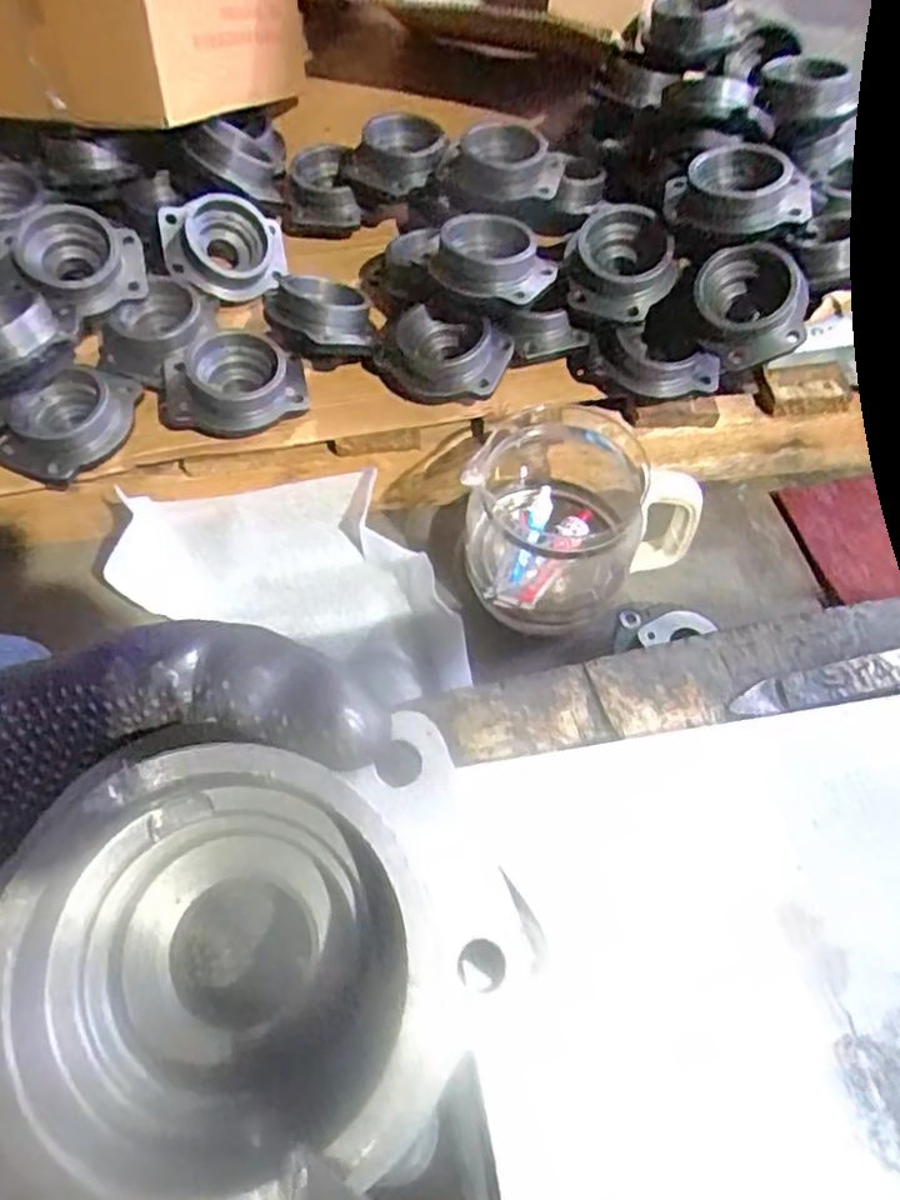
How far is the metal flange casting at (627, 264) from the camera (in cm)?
68.1
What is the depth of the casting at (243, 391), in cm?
69.9
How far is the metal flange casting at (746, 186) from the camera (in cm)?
64.7
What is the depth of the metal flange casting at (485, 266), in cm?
66.7
